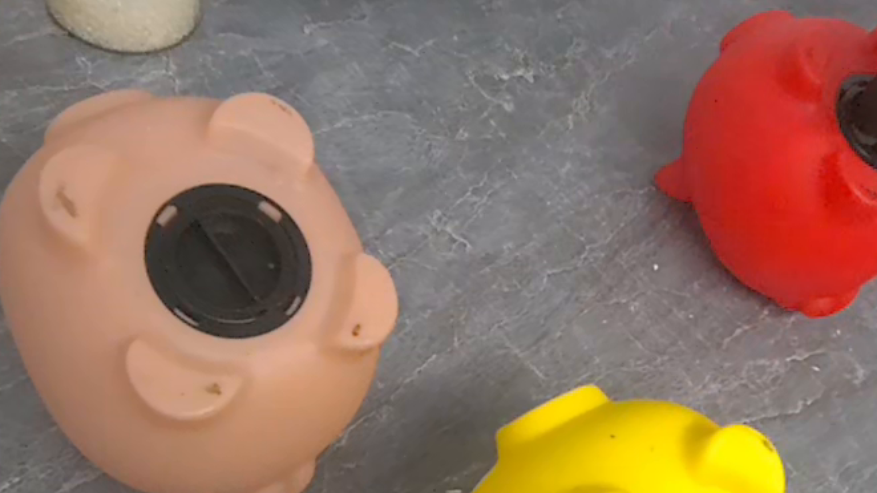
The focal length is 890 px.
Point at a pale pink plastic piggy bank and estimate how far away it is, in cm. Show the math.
Position in the image: (195, 291)
Opposite edges: (33, 384), (345, 212)
Apparent size = sqrt((345 - 33)^2 + (384 - 212)^2) = 356 px
True size ≈ 9.7 cm
Distance from the camera = focal length * true size / apparent size = 890 * 9.7 / 356 = 24.2 cm
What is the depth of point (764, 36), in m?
0.382
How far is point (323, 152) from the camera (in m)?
0.394
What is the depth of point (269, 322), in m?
0.246
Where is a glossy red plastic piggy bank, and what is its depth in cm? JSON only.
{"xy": [815, 209], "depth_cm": 36.5}
